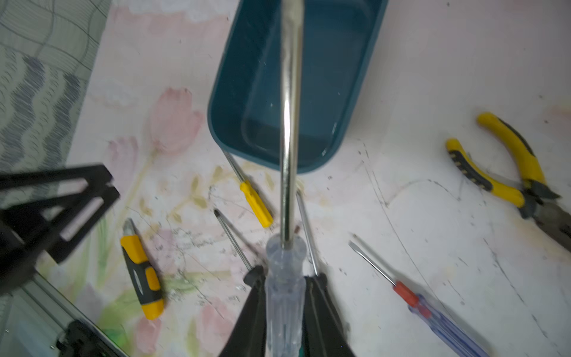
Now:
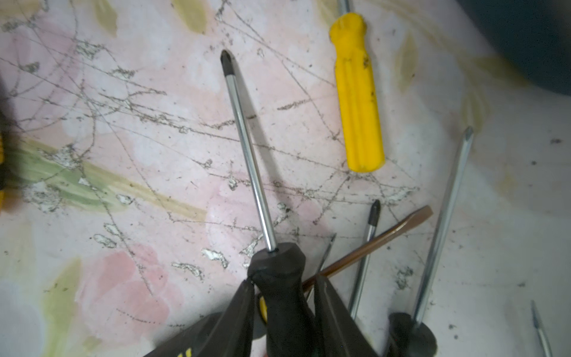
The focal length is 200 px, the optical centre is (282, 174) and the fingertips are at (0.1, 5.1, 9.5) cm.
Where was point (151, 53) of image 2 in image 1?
[193, 222]
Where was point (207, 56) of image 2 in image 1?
[210, 213]
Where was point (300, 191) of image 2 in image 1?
[257, 243]
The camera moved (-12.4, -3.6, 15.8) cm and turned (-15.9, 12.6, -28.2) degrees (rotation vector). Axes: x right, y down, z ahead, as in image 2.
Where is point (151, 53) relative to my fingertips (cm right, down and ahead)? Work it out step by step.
Match in image 1: (193, 222)
Lens distortion: small, but non-square pixels can throw off triangulation
Depth ~ 11.3 cm
Right of the camera ~ -7.4 cm
Down from the camera ~ -6.4 cm
From the fingertips = (right, down, depth) - fingertips = (-7.4, -6.4, 11.3) - (0.1, 5.1, 9.5) = (-7.5, -11.5, 1.8) cm
Between the fingers? no
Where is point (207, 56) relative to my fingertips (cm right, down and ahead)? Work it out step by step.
Match in image 1: (210, 213)
Lens distortion: small, but non-square pixels can throw off triangulation
Depth ~ 11.1 cm
Right of the camera ~ -4.2 cm
Down from the camera ~ -6.1 cm
From the fingertips = (right, down, depth) - fingertips = (-4.2, -6.1, 11.1) - (0.1, 5.1, 9.5) = (-4.3, -11.2, 1.6) cm
Between the fingers? no
